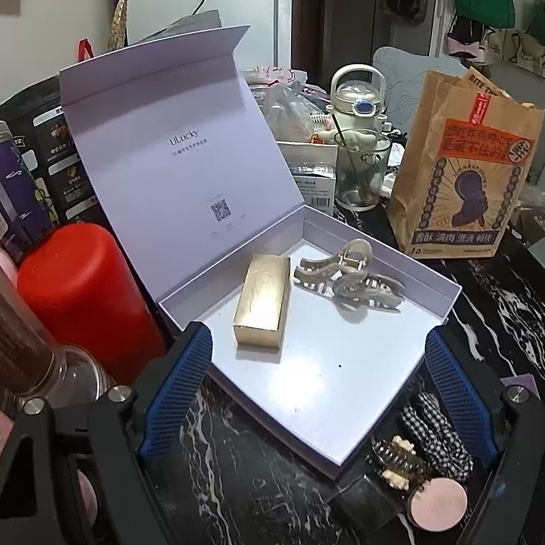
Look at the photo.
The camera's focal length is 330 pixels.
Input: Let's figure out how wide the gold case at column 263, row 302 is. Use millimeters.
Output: About 48 mm.
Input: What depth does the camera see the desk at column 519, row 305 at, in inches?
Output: About 14.6 in.
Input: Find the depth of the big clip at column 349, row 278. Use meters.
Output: About 0.352 m.
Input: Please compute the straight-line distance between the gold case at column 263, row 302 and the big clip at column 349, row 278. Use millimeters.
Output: About 98 mm.
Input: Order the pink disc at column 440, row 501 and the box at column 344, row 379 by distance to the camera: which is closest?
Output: The pink disc.
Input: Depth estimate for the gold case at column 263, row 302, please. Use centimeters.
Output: About 31.7 cm.
